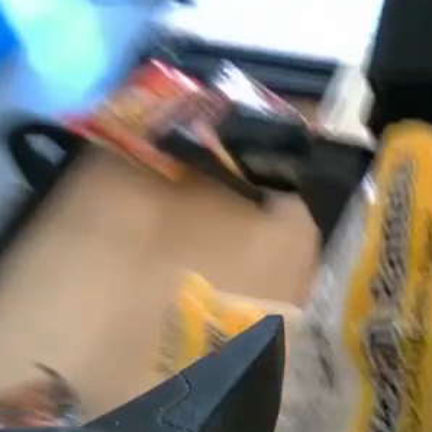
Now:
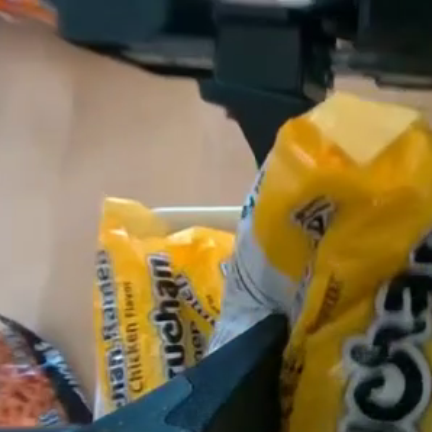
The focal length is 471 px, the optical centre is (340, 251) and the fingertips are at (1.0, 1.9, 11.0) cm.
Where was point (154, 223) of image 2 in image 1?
[216, 304]
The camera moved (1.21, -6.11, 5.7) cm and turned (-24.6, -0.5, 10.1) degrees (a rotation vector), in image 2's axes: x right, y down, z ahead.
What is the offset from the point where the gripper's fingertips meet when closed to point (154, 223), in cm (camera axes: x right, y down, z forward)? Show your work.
Match in image 1: (216, 304)
Lens distortion: small
Without the rotation = (216, 304) rotated by (24.6, 0.5, -10.1) degrees = (209, 120)
Disparity in y = 120 - 223 = -103 px
Pixels from centre = 120 - 251 = -131 px
Depth = (focal length × move down - pixels from centre × move ahead) / disparity = (471 × (-6.11) - (-131) × 5.7) / (-103) = (-2877.81 - (-746.7)) / (-103) = -2131.11 / (-103) = 20.7 cm
Right of the camera = (x - centre x) × depth / focal length = (154 - 340) × 20.7 / 471 = -8.2 cm
Down from the camera = (y - centre y) × depth / focal length = (223 - 251) × 20.7 / 471 = -1.2 cm
Offset = (right, down, depth) - fingertips = (-8.2, -1.2, 20.7) - (1.0, 1.9, 11.0) = (-9.2, -3.1, 9.7) cm
Between the fingers? no
